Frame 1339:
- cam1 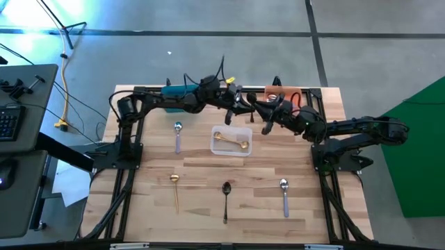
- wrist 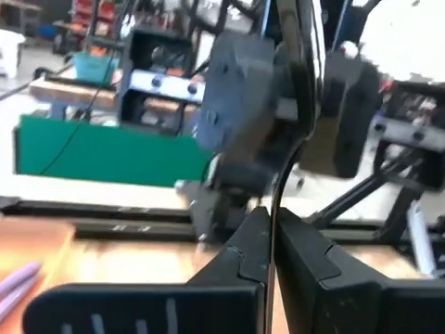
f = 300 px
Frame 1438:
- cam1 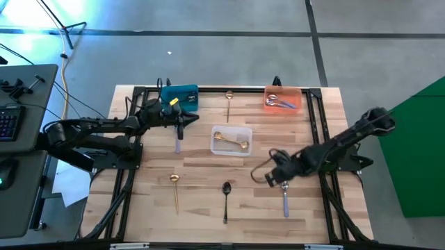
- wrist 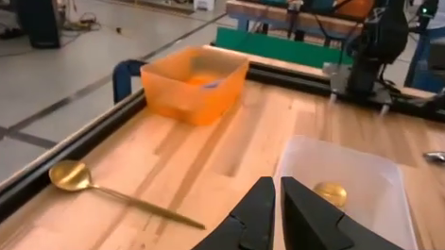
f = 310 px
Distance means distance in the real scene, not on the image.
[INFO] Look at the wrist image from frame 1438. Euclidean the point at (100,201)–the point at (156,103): 20 cm
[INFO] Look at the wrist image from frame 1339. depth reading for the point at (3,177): 55 cm
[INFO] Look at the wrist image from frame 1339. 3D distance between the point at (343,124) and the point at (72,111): 152 cm
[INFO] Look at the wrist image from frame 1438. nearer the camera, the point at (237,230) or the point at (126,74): the point at (237,230)
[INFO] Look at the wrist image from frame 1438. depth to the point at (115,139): 43 cm
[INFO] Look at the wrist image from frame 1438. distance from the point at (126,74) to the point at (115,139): 18 cm
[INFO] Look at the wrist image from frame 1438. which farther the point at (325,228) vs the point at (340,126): the point at (340,126)
